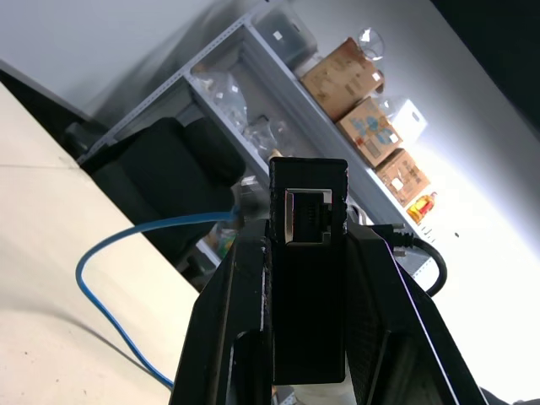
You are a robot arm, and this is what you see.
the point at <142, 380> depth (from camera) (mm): 336
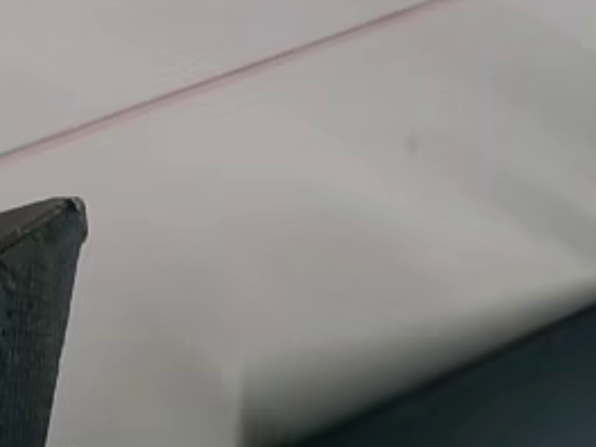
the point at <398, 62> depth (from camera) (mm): 244
